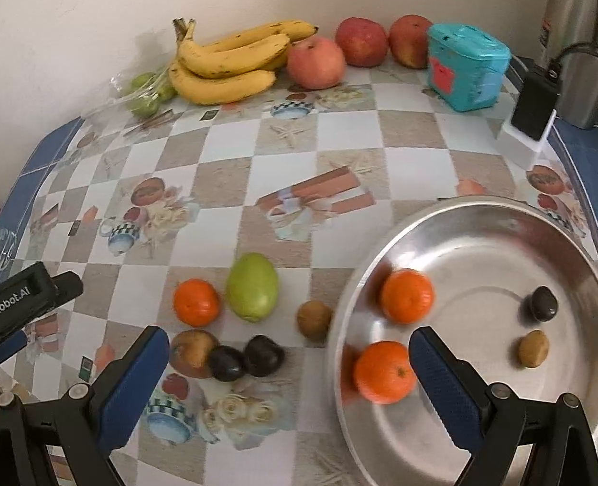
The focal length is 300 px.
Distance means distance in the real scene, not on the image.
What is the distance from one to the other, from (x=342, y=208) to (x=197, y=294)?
13.7 centimetres

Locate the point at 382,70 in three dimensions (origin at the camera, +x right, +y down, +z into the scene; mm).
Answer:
(116, -237, 342)

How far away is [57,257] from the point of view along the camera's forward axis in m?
0.304

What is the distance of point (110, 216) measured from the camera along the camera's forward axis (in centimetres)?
31.0

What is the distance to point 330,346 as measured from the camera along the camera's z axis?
0.168 metres

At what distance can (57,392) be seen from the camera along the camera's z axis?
0.693 feet

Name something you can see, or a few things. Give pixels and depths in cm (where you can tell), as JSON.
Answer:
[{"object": "desk", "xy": [336, 147], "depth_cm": 28.1}, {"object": "steel thermos jug", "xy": [584, 27]}]

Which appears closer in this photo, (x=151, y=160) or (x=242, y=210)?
(x=242, y=210)

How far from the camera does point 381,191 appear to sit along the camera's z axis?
0.813 ft

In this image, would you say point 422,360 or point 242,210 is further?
point 242,210

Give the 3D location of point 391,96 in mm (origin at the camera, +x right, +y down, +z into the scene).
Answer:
(111, -173, 305)

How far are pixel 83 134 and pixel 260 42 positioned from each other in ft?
1.365

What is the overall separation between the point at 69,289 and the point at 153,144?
10.57 inches

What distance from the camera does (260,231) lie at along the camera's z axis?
254 millimetres

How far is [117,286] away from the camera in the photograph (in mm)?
259

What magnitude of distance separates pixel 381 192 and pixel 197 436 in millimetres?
253

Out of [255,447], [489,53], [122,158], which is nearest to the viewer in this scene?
[255,447]

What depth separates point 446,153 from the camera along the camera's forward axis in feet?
0.834
